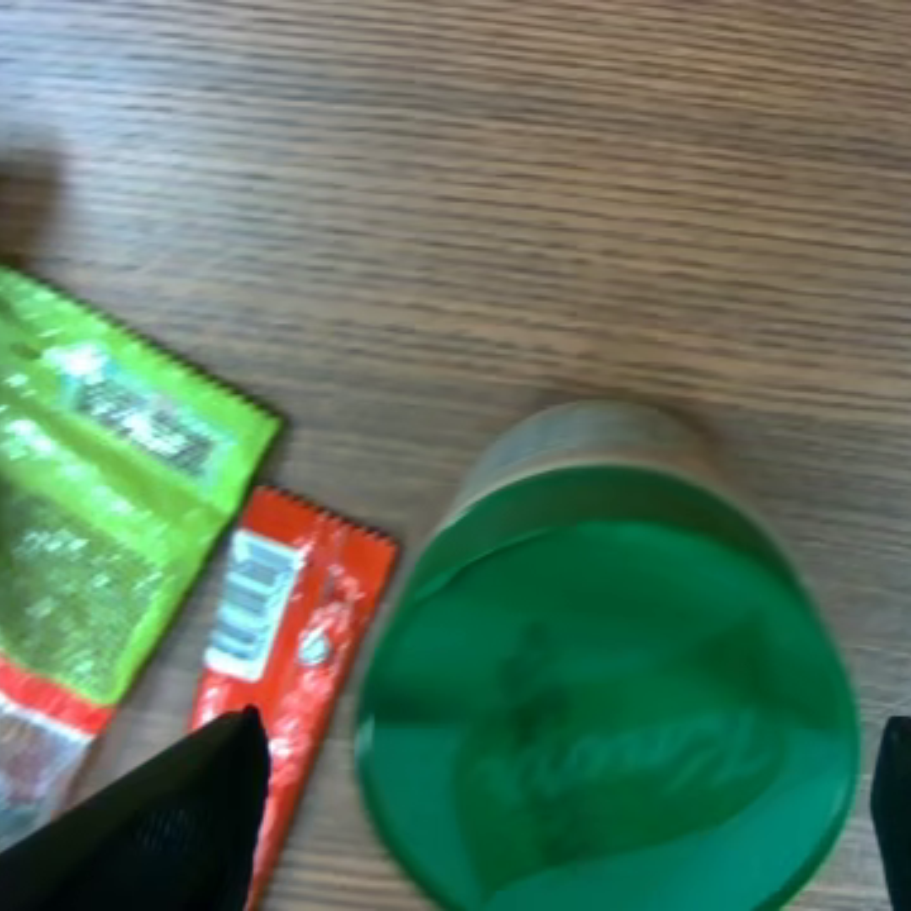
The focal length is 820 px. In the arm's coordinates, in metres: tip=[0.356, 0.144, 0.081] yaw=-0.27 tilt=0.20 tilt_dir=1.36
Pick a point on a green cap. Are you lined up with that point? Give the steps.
Green cap: pixel (608, 717)
Spot straight below the gripper: (568, 718)
Error right in the image ~ 0.005 m
Error up in the image ~ 0.000 m
Image right, in the arm's axes = (cos(yaw), sin(yaw)) = (cos(-0.27), sin(-0.27)) = (0.964, -0.267)
Image up, in the arm's axes = (-sin(yaw), cos(yaw)) = (0.267, 0.964)
Move = error right * image right + error up * image up = 0.005 * (0.964, -0.267) + 0.000 * (0.267, 0.964) = (0.005, -0.001) m
Goal = tip + move = (0.356, 0.144) + (0.005, -0.001) = (0.361, 0.143) m
Distance to move = sqrt(0.005**2 + (-0.001)**2) = 0.005 m
Lined up (within 0.02 m)? 0.005 < 0.02, so yes
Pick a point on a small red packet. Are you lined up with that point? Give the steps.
Small red packet: pixel (309, 560)
Spot straight below the gripper: (568, 718)
Error right in the image ~ -0.059 m
Error up in the image ~ -0.010 m (measured parallel to the ground, though from here the point appears above the landing spot)
Image right, in the arm's axes = (cos(yaw), sin(yaw)) = (cos(-0.27), sin(-0.27)) = (0.964, -0.267)
Image up, in the arm's axes = (-sin(yaw), cos(yaw)) = (0.267, 0.964)
Move = error right * image right + error up * image up = -0.059 * (0.964, -0.267) + (-0.010) * (0.267, 0.964) = (-0.060, 0.006) m
Goal = tip + move = (0.356, 0.144) + (-0.060, 0.006) = (0.296, 0.150) m
Distance to move = sqrt((-0.060)**2 + 0.006**2) = 0.060 m
Lined up (within 0.02 m)? 0.060 >= 0.02, so no
